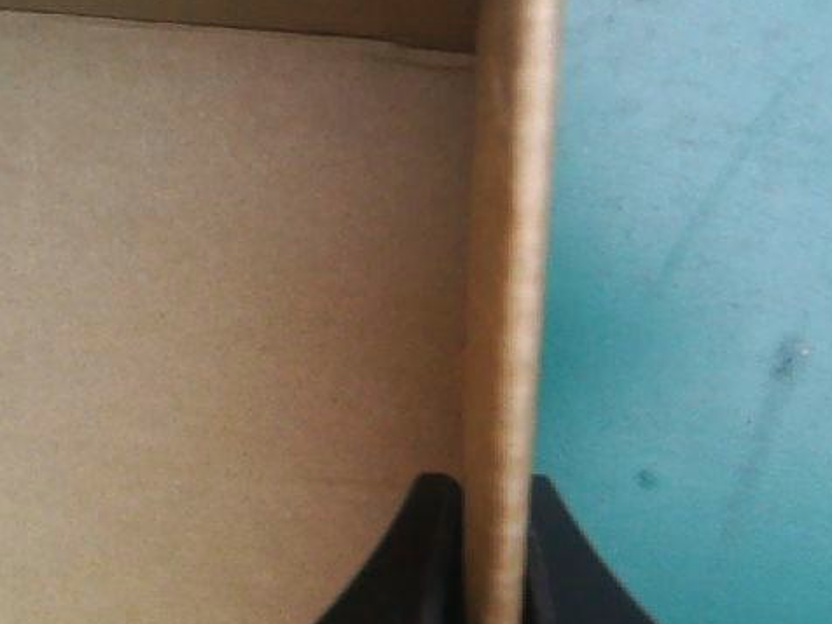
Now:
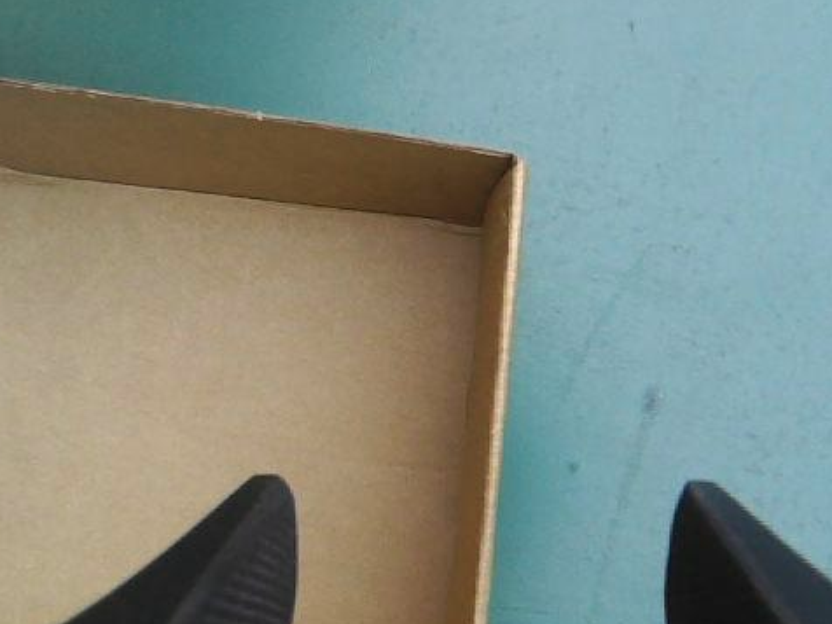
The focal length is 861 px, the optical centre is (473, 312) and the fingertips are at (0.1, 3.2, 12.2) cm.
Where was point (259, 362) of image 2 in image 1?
[80, 321]
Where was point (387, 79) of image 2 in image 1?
out of view
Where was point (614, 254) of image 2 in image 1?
[727, 88]
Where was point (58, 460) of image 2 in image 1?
out of view
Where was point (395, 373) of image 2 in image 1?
[325, 332]
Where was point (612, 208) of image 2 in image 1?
out of view
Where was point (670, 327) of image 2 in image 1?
[828, 226]
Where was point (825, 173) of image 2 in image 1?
out of view
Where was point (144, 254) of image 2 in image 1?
out of view
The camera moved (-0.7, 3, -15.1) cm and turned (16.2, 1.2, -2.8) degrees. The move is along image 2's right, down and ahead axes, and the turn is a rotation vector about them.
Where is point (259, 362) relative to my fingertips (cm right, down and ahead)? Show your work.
In image 1: (80, 321)
Lens distortion: small
Corrected for the turn = (80, 321) rotated by (-16.2, -1.2, 2.8) degrees = (35, 552)
Parallax in x = 35 - 259 = -224 px
Pixels from centre = 35 - 473 = -438 px
Depth = (focal length * move right - pixels from centre * move ahead) / parallax = (861 * (-0.7) - (-438) * (-15.1)) / (-224) = (-602.7 - 6613.8) / (-224) = -7216.5 / (-224) = 32.2 cm
Right of the camera = (x - centre x) * depth / focal length = (259 - 473) * 32.2 / 861 = -8.0 cm
Down from the camera = (y - centre y) * depth / focal length = (362 - 312) * 32.2 / 861 = 1.9 cm
Offset = (right, down, depth) - fingertips = (-8.0, 1.9, 32.2) - (0.1, 3.2, 12.2) = (-8.1, -1.3, 20.0) cm
Is that point where the fingertips would close? no
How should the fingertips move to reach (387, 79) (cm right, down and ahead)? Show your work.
In image 1: out of view, so can't triangulate
Depth ~ 32.9 cm
Right of the camera = (x - centre x) * depth / focal length = (387 - 473) * 32.9 / 861 = -3.3 cm
Down from the camera = (y - centre y) * depth / focal length = (79 - 312) * 32.9 / 861 = -8.9 cm
Offset = (right, down, depth) - fingertips = (-3.3, -8.9, 32.9) - (0.1, 3.2, 12.2) = (-3.4, -12.1, 20.7) cm
Is that point where the fingertips would close? no
